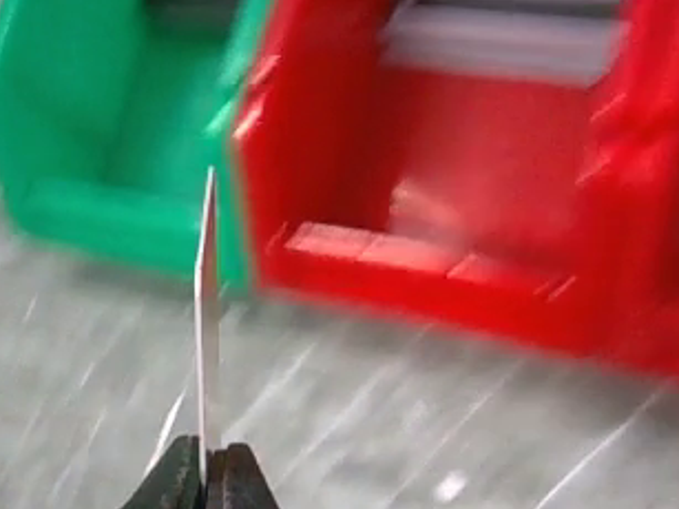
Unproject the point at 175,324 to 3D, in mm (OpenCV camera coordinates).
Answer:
(-70, 30, 366)

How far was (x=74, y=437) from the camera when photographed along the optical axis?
36.5 centimetres

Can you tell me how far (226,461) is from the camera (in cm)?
12.8

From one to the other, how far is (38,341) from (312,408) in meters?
0.139

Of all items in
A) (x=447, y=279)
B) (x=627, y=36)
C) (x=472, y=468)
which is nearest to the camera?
(x=627, y=36)

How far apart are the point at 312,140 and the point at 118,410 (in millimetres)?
142

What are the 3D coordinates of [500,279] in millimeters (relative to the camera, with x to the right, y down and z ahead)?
(49, 8, 275)

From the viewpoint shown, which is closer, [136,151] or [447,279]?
[447,279]

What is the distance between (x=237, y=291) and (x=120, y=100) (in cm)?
11.0

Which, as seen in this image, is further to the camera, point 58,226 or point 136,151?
point 136,151

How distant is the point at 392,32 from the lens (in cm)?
35.2

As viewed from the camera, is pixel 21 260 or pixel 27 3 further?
pixel 21 260

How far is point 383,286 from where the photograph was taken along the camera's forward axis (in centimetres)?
29.5

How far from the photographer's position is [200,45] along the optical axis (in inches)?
15.88

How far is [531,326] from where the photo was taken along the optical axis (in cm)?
27.9

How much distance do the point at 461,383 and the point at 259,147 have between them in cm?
11.2

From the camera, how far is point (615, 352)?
10.64 inches

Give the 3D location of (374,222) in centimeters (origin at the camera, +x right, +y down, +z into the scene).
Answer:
(1.3, -1.2, 34.7)

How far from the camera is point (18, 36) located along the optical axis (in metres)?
0.342

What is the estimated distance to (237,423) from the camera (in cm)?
34.3

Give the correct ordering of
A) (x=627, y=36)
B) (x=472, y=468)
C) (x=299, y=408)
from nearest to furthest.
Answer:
(x=627, y=36), (x=472, y=468), (x=299, y=408)

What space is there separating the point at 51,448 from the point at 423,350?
169mm

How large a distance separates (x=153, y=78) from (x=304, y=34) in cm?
13.0
